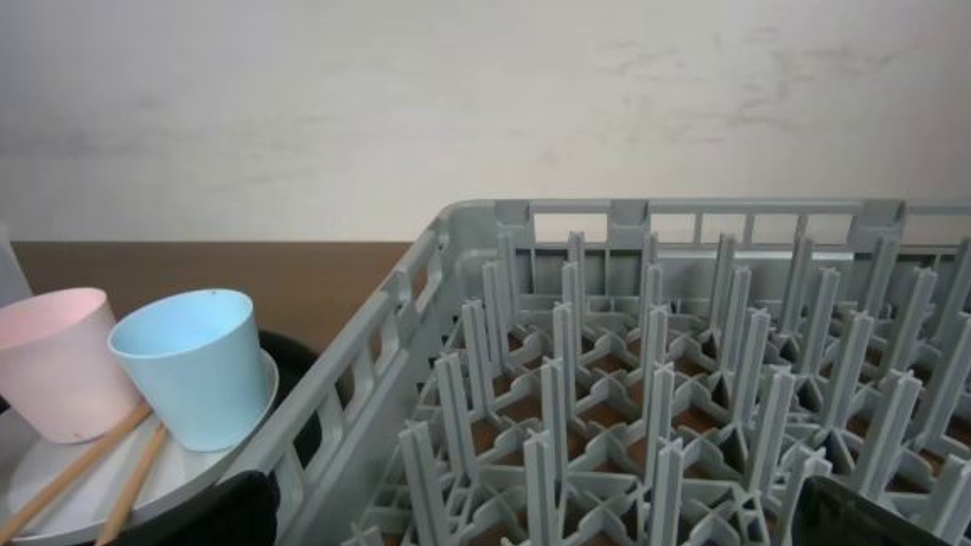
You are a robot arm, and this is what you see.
gripper left or right of the blue cup at 193,317?
Answer: Right
Without touching the camera, which way should the pink cup at 66,386 be moved sideways so that it's centred horizontally in the frame?
Answer: Right
Would a 10 cm advance of the gripper push its fingertips past the spot where they're even with the blue cup at 193,317? Answer yes or no.
Answer: No
So if the arm pushes the gripper 50 cm forward, do the fingertips end up past the pink cup at 66,386 or not? Answer yes or no.
Answer: Yes
